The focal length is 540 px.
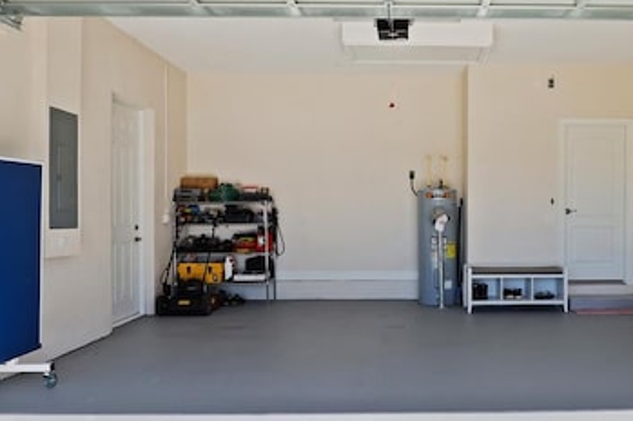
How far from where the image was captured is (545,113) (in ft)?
22.1

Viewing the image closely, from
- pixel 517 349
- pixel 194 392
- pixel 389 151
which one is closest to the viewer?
pixel 194 392

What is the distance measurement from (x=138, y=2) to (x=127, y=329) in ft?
11.5

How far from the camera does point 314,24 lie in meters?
5.53

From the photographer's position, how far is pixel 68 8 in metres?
4.15

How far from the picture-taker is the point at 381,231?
24.7 feet

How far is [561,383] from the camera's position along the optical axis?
3770 millimetres

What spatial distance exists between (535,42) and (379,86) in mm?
2335

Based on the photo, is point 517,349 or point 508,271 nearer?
point 517,349

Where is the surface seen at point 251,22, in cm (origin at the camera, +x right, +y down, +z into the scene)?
(-60, -185, 553)

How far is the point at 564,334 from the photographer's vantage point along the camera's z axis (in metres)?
5.19

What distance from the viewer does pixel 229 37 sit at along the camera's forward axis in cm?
608

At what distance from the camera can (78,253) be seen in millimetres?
5233

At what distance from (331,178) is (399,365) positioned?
146 inches

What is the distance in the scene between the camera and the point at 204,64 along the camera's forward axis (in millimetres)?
7354

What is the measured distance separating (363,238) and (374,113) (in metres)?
1.75

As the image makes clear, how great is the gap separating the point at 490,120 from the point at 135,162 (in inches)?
173

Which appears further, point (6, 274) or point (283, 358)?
point (283, 358)

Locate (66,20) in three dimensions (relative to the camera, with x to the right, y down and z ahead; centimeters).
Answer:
(-206, -161, 500)

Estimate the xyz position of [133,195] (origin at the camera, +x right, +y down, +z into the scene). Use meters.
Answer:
(-2.07, -0.18, 6.78)

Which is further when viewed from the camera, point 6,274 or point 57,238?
point 57,238

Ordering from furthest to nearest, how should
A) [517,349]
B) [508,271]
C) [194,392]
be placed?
1. [508,271]
2. [517,349]
3. [194,392]

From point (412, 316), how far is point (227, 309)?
241 cm
